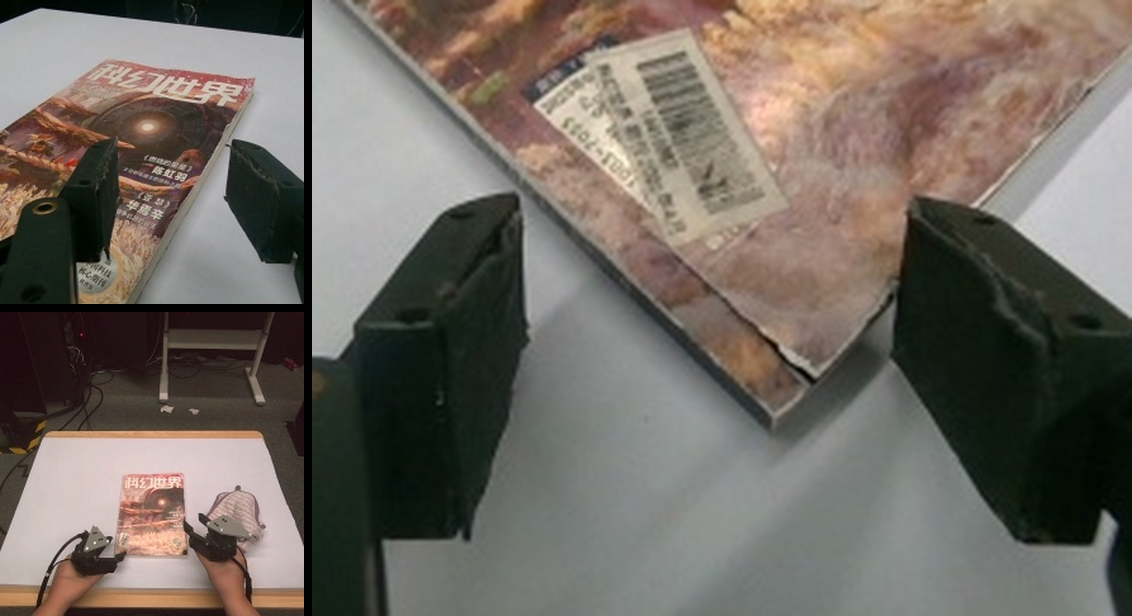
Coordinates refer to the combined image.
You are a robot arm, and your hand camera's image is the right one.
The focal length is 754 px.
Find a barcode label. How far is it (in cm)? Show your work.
Pixel: (663, 122)
Opposite edges: (632, 160), (731, 110)
Apparent size = √((731 − 632)² + (160 − 110)²) = 111 px
Physical size ≈ 1.9 cm
Distance from the camera = focal length × physical size ÷ apparent size = 754 × 1.9 ÷ 111 = 12.9 cm
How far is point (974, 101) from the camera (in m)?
0.127
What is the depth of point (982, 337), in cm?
7.6
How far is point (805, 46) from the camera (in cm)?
13.2
